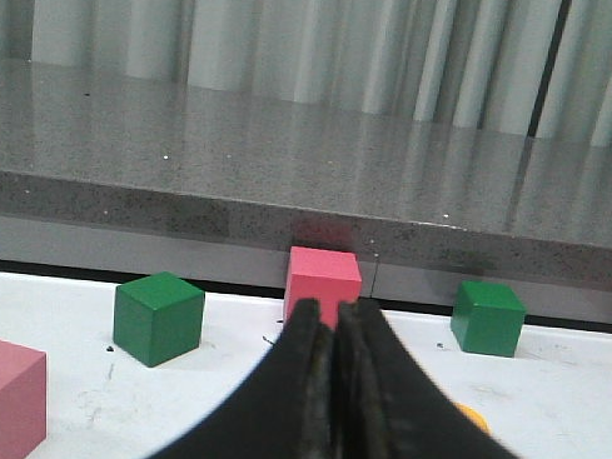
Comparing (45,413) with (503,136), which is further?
(503,136)

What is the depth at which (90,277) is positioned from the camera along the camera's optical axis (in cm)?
60.1

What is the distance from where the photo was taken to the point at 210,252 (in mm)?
591

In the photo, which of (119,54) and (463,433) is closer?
(463,433)

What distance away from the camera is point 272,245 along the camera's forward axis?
0.587m

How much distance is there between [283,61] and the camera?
115.3cm

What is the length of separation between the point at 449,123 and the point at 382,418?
3.880 ft

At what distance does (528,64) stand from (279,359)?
1188 millimetres

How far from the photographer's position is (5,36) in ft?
3.642

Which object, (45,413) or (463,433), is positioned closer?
(463,433)

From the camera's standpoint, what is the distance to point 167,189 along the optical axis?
0.569 meters

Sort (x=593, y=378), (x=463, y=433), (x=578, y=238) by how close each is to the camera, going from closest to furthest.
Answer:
(x=463, y=433), (x=593, y=378), (x=578, y=238)

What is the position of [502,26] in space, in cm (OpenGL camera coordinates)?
(37.7, 38.9, -115.0)

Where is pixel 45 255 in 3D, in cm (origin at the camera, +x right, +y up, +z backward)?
(-24.1, -2.4, -59.3)

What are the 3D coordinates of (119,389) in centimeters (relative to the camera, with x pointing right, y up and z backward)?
(-12.9, -11.1, -44.4)

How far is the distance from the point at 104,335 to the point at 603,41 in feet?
3.529

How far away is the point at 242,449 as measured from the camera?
6.9cm

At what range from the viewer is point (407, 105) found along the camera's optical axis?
3.894ft

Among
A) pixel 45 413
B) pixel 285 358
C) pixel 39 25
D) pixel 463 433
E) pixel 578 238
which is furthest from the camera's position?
pixel 39 25

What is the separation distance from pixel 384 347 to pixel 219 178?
1.762 feet

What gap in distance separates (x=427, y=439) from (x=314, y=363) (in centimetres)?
2.8

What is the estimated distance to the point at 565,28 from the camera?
1133mm
